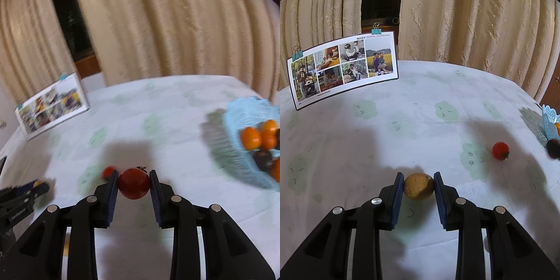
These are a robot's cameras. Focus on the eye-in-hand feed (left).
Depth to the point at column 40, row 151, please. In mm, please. 308 millimetres
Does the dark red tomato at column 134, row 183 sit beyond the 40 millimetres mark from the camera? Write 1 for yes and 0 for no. 1
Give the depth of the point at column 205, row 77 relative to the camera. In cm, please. 42.0 centimetres
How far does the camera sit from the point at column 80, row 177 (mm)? 214 millimetres
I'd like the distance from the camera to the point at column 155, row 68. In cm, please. 66.7 centimetres
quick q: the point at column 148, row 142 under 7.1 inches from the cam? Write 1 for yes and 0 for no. 0
